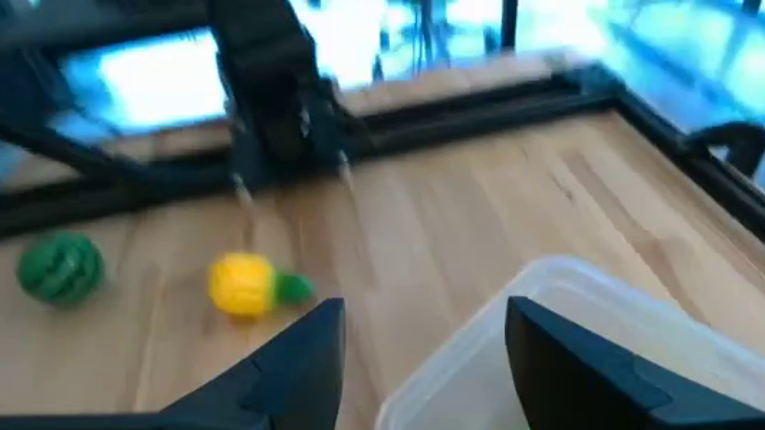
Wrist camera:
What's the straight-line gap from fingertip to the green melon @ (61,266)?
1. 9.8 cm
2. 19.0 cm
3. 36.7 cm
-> 3. 36.7 cm
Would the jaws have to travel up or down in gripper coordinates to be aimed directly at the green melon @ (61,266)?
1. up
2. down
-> 2. down
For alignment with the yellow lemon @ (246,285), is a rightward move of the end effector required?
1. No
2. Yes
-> 1. No
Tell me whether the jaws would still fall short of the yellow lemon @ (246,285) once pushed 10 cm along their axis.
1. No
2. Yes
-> 2. Yes
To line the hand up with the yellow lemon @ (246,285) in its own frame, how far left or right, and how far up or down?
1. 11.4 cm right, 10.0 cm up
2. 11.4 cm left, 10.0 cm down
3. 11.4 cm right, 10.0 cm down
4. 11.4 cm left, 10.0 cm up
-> 2. 11.4 cm left, 10.0 cm down
